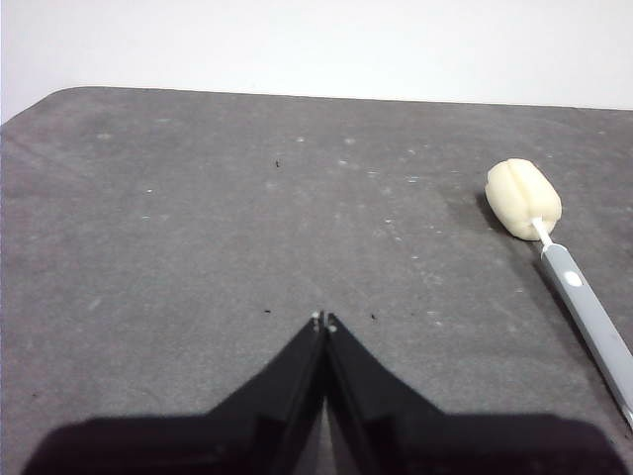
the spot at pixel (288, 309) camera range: 30.8 cm
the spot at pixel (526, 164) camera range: 41.5 cm
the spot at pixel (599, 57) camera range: 71.6 cm
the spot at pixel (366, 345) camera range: 28.4 cm
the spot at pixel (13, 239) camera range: 35.4 cm
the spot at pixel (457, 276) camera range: 35.2 cm
